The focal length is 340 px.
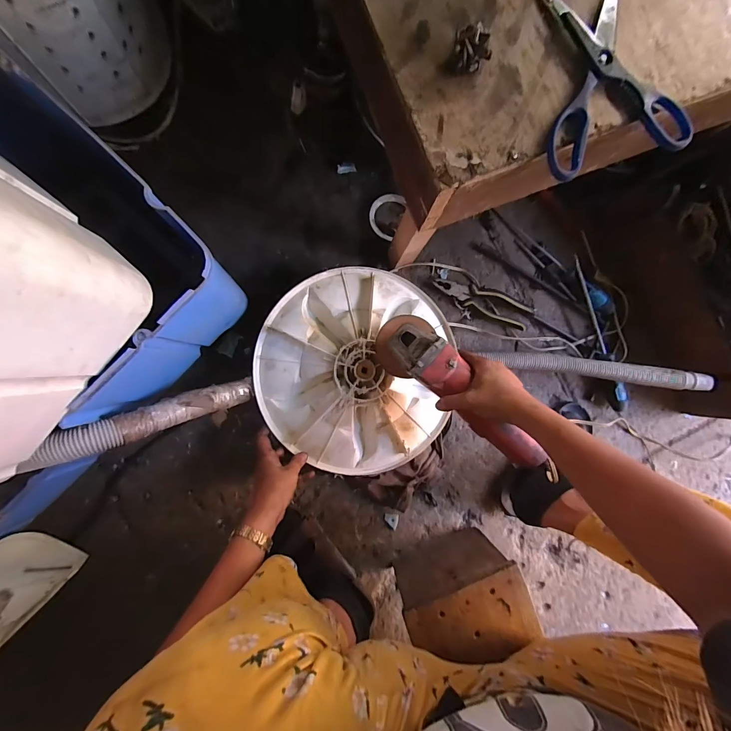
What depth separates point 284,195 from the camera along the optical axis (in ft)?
2.080

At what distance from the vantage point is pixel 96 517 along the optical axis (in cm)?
55.3

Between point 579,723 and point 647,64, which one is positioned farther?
point 647,64

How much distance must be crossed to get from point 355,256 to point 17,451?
52.2cm

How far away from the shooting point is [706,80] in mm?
338

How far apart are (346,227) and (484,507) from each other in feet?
1.919

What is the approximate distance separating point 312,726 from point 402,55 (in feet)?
1.620

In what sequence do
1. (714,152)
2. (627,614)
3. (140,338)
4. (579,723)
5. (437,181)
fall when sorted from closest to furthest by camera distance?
(579,723) < (437,181) < (140,338) < (714,152) < (627,614)

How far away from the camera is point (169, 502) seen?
57.4 cm

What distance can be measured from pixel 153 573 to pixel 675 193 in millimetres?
1113

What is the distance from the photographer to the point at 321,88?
564 mm

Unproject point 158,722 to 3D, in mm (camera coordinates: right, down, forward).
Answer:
(-95, 164, 156)

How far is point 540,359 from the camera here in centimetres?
61.4

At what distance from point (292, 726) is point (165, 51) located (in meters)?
0.841

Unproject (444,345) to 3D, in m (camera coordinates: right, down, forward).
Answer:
(0.105, -0.027, 0.449)

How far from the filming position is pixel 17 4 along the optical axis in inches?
14.50

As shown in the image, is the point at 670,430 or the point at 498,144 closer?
the point at 498,144

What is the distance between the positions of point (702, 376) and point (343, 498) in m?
0.658

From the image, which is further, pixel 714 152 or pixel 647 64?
pixel 714 152

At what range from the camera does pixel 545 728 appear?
0.198m

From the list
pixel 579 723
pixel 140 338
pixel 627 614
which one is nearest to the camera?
pixel 579 723

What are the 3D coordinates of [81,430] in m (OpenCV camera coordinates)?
(-0.320, 0.073, 0.381)

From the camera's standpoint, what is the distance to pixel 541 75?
32.0cm
